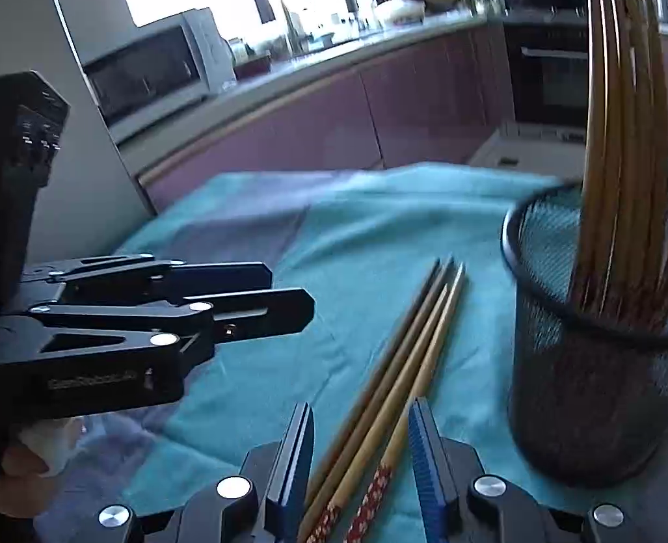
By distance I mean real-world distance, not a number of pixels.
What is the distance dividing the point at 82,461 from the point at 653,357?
1.009 feet

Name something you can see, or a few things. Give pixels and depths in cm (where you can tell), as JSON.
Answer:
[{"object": "teal-and-grey cloth", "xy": [239, 230], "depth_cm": 38.4}, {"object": "black mesh cup", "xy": [626, 334]}]

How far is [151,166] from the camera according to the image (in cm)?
65.2

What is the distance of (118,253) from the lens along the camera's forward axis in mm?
459

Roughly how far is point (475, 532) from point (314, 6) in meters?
1.93

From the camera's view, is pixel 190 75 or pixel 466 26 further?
pixel 466 26

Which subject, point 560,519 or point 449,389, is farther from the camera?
point 449,389

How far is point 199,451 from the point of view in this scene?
200mm

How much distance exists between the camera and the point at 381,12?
1758mm

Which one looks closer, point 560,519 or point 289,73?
point 560,519

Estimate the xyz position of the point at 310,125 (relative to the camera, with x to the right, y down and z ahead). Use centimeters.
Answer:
(-6.1, -36.4, 95.1)

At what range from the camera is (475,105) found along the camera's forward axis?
1.86 m

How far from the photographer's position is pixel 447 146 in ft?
5.38

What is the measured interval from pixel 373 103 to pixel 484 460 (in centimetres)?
116.9

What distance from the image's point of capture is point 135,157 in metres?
0.62

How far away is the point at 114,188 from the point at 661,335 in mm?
621

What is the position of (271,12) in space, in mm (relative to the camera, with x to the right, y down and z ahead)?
(-305, -1215, 1560)

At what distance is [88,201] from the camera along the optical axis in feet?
1.61
